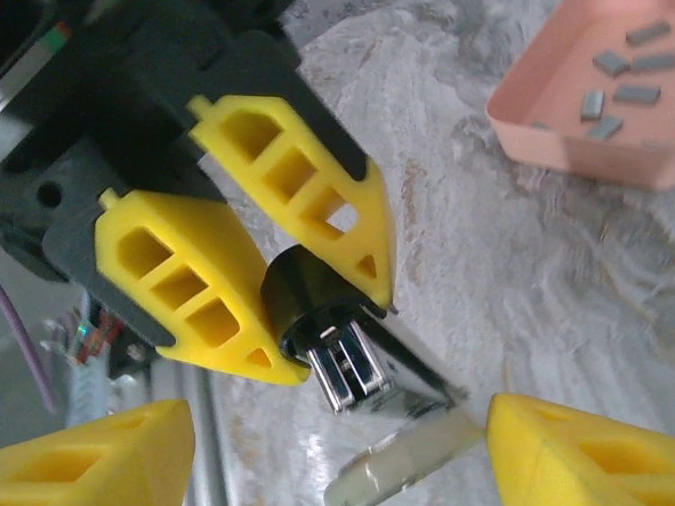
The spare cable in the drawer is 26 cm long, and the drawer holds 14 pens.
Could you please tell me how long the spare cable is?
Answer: 26 cm
Compute the depth of the spot at pixel <575, 283> in camera coordinates. Answer in cm. Use a full sentence.
Answer: The estimated depth of the spot at pixel <575, 283> from the camera is 25.9 cm.
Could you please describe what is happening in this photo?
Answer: A black robotic gripper with yellow fingers is holding a black and silver object with a pale piece below it. A pinkish-orange tray with small grey pieces sits at the upper right, on a grey marbled surface. Two more yellow fingertips show at the bottom corners.
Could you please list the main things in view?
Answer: In view are yellow gripper fingers on a black mechanism, a black and silver object with a pale piece, and a pinkish-orange tray holding small grey pieces.
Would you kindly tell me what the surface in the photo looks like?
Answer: It is a grey and white surface with a marble-like pattern.
